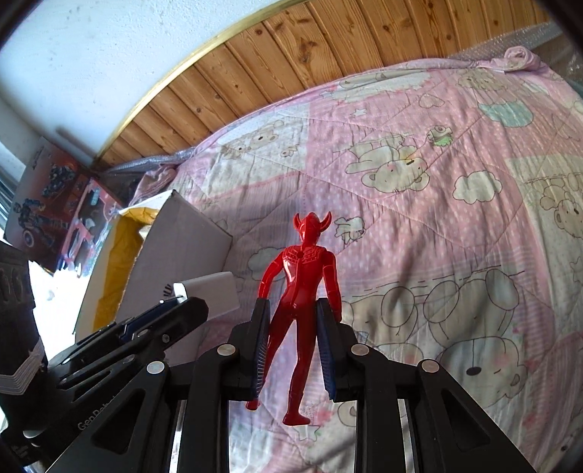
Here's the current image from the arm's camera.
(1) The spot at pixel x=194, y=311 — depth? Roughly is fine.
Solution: 5 inches
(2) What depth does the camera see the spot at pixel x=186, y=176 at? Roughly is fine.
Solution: 22 inches
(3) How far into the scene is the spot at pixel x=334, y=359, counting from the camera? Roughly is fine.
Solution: 3 inches
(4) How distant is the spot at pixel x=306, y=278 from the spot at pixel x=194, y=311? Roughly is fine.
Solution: 3 inches
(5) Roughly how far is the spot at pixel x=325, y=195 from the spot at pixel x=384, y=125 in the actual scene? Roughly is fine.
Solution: 6 inches
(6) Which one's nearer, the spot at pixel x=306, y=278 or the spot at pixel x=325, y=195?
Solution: The spot at pixel x=306, y=278
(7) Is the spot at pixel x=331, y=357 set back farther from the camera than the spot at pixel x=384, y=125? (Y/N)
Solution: N
